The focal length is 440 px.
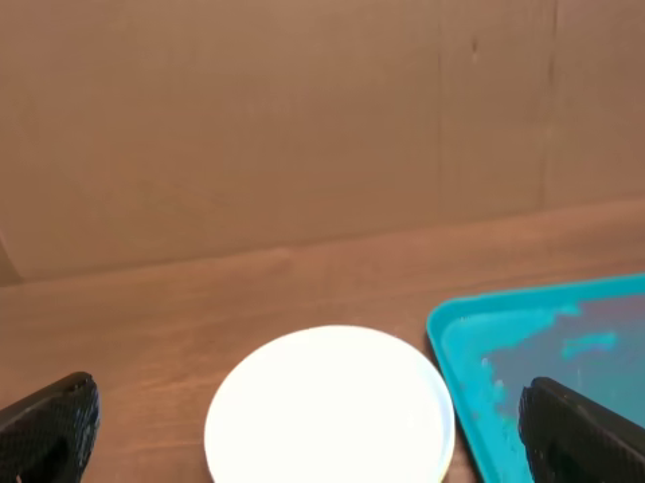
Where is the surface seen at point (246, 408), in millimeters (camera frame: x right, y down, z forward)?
(-62, 136, 353)

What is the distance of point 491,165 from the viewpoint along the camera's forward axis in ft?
2.024

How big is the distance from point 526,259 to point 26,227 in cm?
69.6

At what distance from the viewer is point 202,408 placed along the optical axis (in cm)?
38.3

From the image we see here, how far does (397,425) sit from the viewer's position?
33.0cm

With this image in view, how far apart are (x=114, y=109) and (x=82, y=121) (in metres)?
0.049

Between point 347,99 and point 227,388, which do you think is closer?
point 227,388

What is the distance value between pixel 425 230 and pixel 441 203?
0.048 metres

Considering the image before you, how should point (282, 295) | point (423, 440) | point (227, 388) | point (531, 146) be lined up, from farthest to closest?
point (531, 146)
point (282, 295)
point (227, 388)
point (423, 440)

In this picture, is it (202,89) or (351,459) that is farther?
(202,89)

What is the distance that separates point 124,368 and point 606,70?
68.4cm

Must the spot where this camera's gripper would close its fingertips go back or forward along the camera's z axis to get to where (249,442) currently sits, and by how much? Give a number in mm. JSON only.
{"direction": "forward", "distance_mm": 235}

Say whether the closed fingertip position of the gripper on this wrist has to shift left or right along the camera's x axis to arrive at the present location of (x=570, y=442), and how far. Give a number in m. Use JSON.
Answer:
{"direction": "right", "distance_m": 0.048}

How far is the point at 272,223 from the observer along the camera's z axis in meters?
0.644

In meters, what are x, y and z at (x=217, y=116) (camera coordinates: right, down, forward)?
(-0.140, -0.167, 0.576)

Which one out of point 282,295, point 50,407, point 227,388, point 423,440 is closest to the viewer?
point 50,407

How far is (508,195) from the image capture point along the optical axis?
2.089 feet

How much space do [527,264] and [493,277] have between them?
1.82 inches

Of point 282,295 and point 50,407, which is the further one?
point 282,295

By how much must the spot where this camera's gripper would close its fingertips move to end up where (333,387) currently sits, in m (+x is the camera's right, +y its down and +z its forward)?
(0.013, 0.090, 0.277)

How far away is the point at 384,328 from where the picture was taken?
44.8 centimetres

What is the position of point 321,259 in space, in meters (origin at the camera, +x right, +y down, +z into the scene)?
(-0.001, 0.025, 0.595)

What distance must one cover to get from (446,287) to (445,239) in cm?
11.7

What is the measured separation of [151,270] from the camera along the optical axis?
2.097 feet

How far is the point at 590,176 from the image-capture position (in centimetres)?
62.8

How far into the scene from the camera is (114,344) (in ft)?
1.597

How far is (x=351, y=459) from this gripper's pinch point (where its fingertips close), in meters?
0.254
